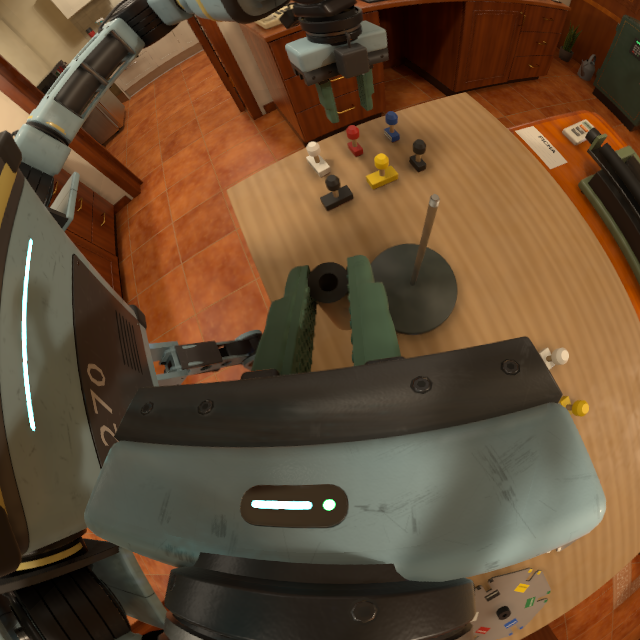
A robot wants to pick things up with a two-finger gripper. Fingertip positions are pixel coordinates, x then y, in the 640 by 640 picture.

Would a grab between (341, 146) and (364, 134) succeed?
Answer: Yes

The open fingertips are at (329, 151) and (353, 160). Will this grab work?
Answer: No

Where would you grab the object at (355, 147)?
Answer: [[343, 144], [363, 136]]

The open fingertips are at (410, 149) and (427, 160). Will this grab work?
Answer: Yes

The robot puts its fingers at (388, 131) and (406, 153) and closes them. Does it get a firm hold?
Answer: No

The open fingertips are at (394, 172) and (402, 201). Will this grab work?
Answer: No

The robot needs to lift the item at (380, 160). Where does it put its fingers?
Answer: [[368, 170], [394, 170]]

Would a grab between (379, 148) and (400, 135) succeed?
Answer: No

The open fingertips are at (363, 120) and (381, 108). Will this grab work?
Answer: No

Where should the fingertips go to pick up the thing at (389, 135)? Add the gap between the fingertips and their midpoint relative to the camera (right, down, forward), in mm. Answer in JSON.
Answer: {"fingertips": [[381, 129], [400, 122]], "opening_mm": 42, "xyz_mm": [132, -361, 458]}

